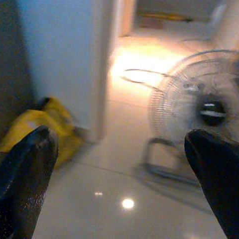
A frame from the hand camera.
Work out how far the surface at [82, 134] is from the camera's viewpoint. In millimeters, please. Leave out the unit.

975

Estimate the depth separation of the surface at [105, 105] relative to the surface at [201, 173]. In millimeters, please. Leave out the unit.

832

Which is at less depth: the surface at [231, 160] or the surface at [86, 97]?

surface at [231, 160]

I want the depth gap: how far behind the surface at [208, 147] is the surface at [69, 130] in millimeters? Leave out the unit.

767

